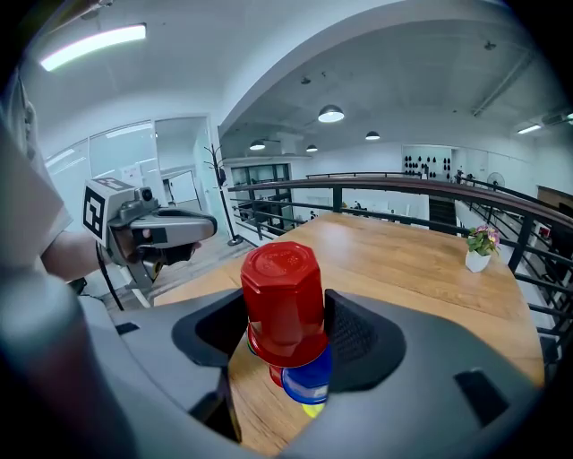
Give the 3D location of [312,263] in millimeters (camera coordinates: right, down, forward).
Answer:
(14, 22, 77)

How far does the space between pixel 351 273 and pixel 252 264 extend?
36.2 centimetres

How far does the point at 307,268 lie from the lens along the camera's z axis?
0.240 ft

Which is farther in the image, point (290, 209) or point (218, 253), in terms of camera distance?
point (290, 209)

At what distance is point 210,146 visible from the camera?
1.911 meters

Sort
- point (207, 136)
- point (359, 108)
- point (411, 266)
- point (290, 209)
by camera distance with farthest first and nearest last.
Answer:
point (290, 209) → point (359, 108) → point (207, 136) → point (411, 266)

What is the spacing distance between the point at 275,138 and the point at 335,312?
5.977m

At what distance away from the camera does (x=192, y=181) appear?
11.665 feet

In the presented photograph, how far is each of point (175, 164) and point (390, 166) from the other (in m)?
7.492

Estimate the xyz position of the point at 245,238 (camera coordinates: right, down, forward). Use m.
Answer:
(-0.754, 0.212, 2.386)

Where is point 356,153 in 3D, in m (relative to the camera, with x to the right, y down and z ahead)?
(2.886, -3.021, 4.907)

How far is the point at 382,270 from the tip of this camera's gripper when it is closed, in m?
0.379

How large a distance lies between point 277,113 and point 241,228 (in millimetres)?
3879

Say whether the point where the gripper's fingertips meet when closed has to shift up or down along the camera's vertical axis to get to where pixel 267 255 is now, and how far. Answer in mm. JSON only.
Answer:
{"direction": "up", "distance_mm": 34}

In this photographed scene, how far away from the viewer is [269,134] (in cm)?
482.2

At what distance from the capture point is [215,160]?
192.2 cm

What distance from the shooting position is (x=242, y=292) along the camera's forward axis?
8.2cm

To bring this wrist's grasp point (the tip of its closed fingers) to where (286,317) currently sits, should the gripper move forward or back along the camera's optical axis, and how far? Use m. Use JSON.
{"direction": "back", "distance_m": 0.042}

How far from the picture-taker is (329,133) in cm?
508.3

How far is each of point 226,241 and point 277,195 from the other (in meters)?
4.881

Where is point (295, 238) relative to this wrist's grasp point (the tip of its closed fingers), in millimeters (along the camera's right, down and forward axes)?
(41, 3, 495)

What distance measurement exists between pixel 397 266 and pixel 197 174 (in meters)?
5.033

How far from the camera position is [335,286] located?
0.326m

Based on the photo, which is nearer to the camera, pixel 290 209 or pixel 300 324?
pixel 300 324

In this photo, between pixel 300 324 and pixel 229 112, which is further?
pixel 229 112

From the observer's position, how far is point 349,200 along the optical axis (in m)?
5.689

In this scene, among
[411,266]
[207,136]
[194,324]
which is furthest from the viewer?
[207,136]
